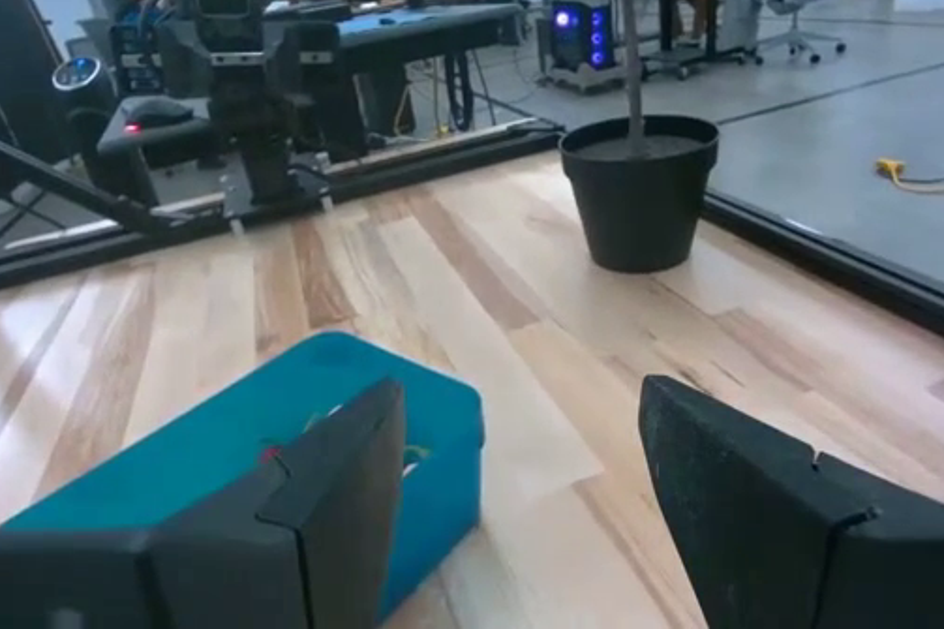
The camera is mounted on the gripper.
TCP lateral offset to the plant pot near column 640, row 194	right: 4.7 in
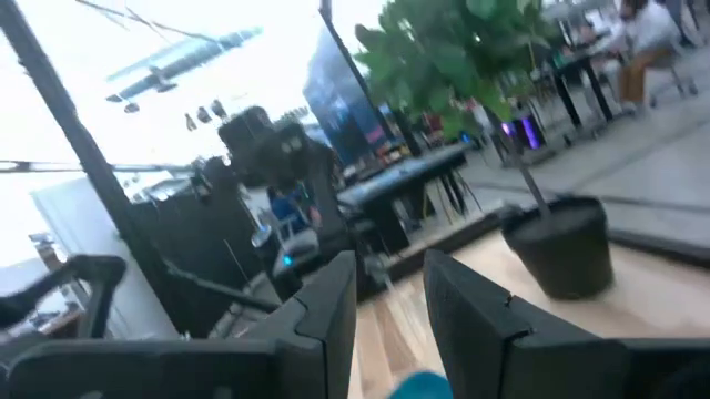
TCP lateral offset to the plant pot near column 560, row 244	right: 8.7 in
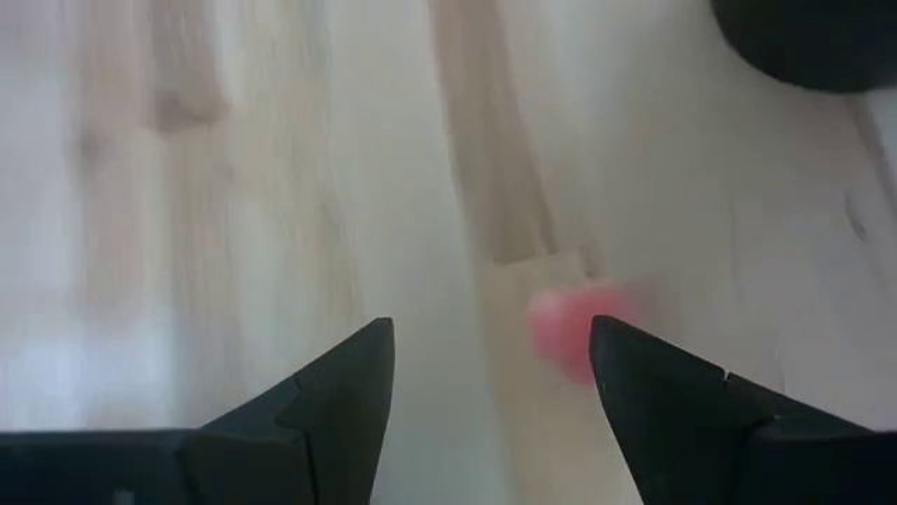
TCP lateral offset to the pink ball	right: 1.1 in
